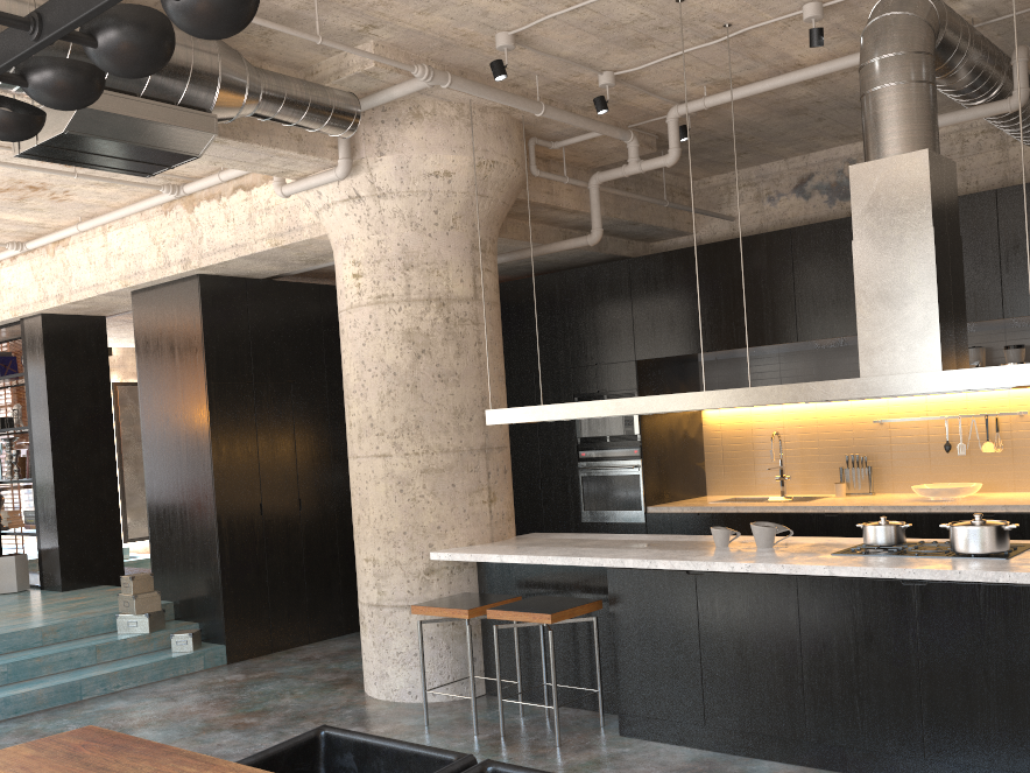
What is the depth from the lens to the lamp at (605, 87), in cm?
629.8
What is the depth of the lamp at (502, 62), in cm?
557.4
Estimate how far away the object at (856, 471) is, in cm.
835.9
